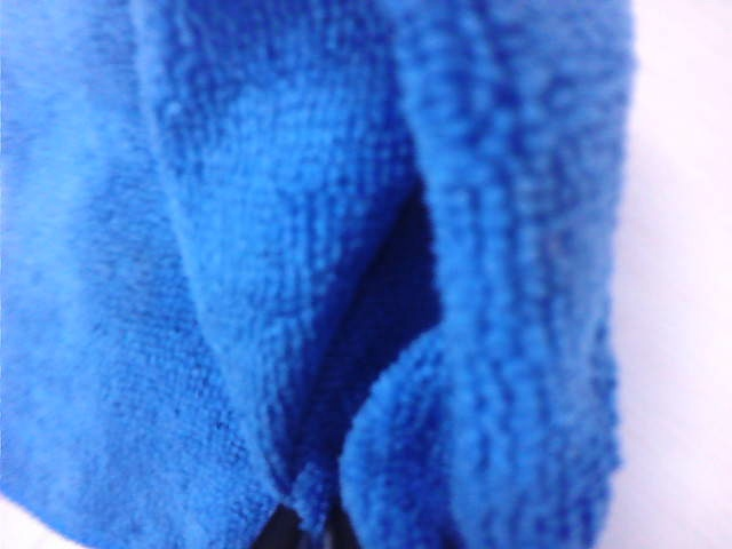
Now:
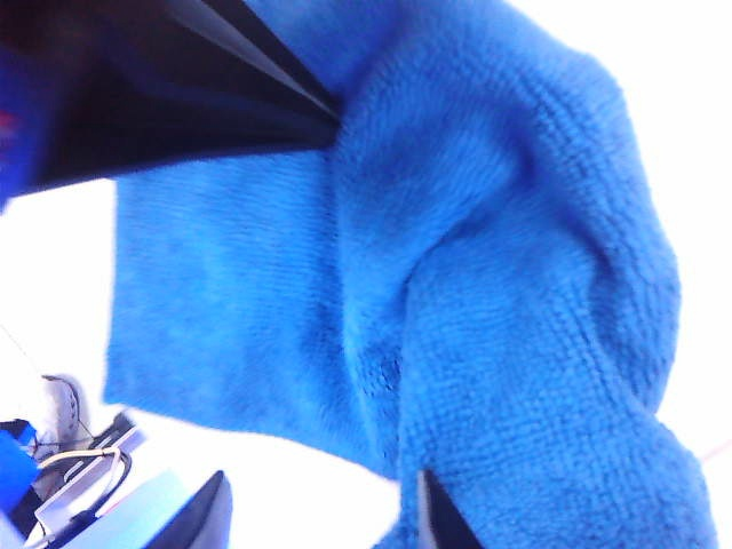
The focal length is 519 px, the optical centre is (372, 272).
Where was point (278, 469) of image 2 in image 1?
out of view
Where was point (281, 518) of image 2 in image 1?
out of view
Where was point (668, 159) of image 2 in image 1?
out of view
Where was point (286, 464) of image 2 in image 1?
out of view
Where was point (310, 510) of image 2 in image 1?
out of view
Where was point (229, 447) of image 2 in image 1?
out of view
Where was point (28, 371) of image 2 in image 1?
out of view
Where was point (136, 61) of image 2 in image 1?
out of view
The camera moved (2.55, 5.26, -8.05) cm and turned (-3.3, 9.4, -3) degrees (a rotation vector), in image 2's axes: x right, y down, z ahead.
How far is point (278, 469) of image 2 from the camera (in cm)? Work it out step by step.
Same point in image 1: out of view, so can't triangulate
Depth: about 19.0 cm
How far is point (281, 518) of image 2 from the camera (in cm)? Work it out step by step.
Same point in image 1: out of view, so can't triangulate
Depth: about 19.3 cm
